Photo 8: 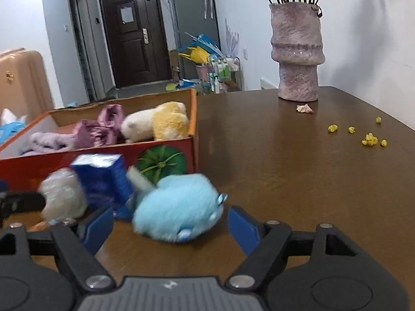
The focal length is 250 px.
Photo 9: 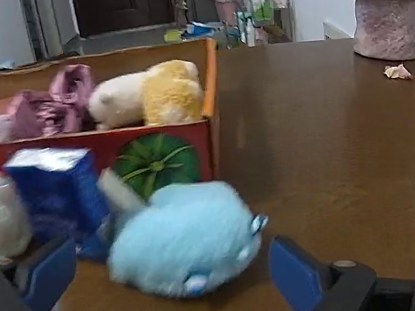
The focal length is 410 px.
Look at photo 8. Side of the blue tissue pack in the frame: left.
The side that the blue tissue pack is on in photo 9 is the left.
